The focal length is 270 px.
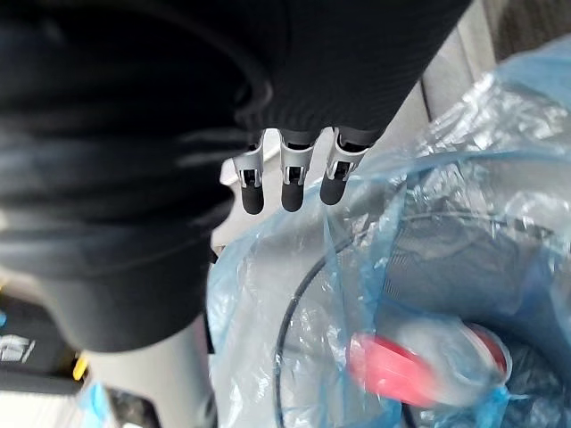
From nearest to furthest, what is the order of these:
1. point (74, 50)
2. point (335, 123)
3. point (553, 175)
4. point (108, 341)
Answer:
point (74, 50), point (108, 341), point (335, 123), point (553, 175)

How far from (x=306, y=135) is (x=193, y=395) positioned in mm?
103

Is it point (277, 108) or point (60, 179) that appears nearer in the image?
point (60, 179)

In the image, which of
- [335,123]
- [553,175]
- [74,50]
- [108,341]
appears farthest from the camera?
[553,175]

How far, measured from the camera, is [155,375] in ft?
0.230

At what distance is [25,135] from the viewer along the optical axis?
0.136 feet

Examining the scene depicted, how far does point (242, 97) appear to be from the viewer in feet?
0.186

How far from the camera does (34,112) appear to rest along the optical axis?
0.040m

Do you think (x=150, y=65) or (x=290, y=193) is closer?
(x=150, y=65)

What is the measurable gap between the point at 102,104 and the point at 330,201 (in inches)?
5.72

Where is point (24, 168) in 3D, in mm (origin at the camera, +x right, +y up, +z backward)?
(-41, 9, -43)

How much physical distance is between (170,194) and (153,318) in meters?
0.030

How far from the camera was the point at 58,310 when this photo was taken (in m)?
0.058

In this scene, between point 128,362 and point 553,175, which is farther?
point 553,175

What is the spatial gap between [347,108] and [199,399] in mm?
95

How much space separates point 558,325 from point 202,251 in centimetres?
22.6

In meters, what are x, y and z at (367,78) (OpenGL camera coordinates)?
(0.021, 0.035, -0.064)

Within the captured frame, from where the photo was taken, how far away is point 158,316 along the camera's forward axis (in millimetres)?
63

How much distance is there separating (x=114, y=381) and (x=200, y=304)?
2.8 cm

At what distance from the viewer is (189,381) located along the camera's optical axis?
0.076m

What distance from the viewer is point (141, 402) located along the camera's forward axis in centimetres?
7.1

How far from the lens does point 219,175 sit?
0.205 feet

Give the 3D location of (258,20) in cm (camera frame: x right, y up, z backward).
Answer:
(-0.3, 3.4, -4.4)
